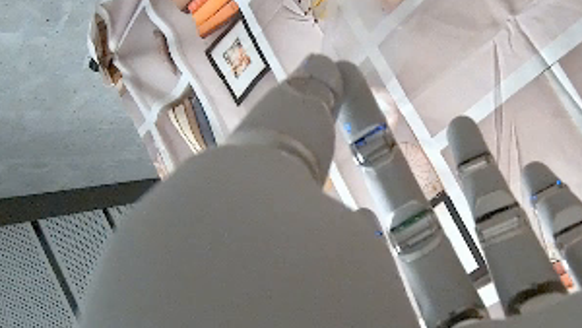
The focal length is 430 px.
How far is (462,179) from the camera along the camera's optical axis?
5.79 inches

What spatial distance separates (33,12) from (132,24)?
213mm

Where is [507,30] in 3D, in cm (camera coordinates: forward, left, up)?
(44.3, -23.3, 13.4)

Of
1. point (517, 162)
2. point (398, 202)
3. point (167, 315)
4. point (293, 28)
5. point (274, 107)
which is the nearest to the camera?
point (167, 315)

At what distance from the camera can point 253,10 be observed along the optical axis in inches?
28.06

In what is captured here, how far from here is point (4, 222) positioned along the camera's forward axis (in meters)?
1.424

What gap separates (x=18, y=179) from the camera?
4.667 feet

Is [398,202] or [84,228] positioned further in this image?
[84,228]

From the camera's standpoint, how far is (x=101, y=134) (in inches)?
56.37

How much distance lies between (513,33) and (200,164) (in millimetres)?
463

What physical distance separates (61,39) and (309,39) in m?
0.680

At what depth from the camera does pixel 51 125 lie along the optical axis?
1304 mm

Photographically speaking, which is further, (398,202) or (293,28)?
(293,28)

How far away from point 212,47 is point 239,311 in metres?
0.763

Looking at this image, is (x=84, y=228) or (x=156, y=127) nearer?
(x=156, y=127)

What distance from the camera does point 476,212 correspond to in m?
0.133

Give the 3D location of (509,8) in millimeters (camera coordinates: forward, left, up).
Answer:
(441, -234, 154)

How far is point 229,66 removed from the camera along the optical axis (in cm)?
75.5

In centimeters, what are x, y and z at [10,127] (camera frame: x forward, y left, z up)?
(123.7, 65.1, 7.0)

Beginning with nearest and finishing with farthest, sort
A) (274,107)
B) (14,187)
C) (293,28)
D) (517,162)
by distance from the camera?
(274,107) → (517,162) → (293,28) → (14,187)

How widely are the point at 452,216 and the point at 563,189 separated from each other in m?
0.367

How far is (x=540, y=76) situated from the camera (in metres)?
0.419

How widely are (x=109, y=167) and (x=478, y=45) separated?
1387mm
